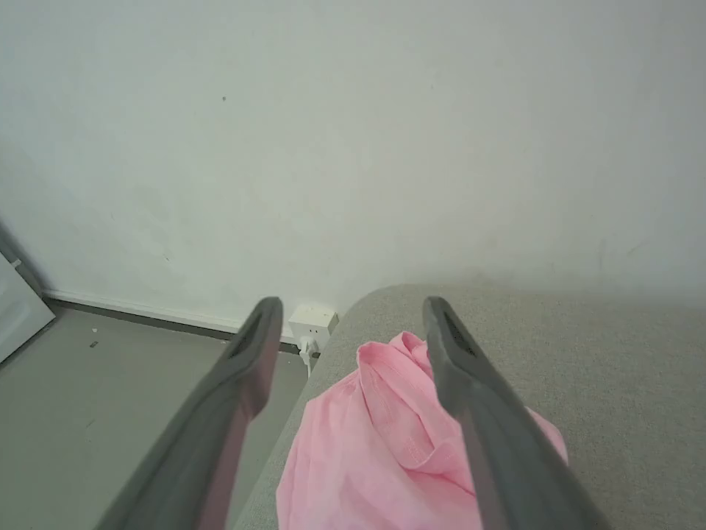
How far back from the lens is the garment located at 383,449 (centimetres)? The camera is 23.4 cm from the garment located at 383,449.
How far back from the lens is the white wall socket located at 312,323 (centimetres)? The camera is 70.3 cm from the white wall socket located at 312,323.
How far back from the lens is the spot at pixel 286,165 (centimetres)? The camera is 49.4 cm from the spot at pixel 286,165.
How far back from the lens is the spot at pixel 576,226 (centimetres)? The camera is 40.3 cm from the spot at pixel 576,226.
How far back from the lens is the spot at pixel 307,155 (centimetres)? The camera is 47.0 cm from the spot at pixel 307,155.
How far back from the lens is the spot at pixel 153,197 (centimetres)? The camera is 63.7 cm from the spot at pixel 153,197.
